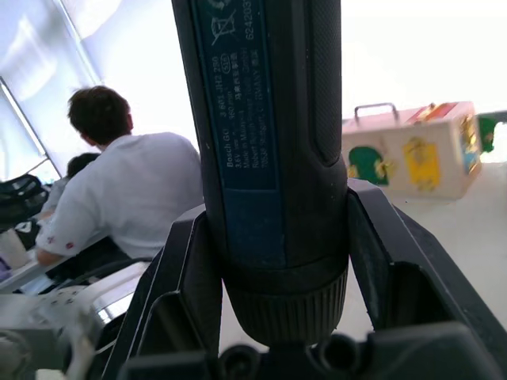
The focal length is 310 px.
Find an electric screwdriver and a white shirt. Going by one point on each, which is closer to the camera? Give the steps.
Electric screwdriver: at (263, 58), depth ≈ 5.8 cm
White shirt: at (129, 195), depth ≈ 100.0 cm
Comparison: 5.8 < 100.0
Answer: electric screwdriver
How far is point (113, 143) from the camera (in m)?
1.034
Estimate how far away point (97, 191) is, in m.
0.969
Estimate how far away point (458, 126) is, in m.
0.486
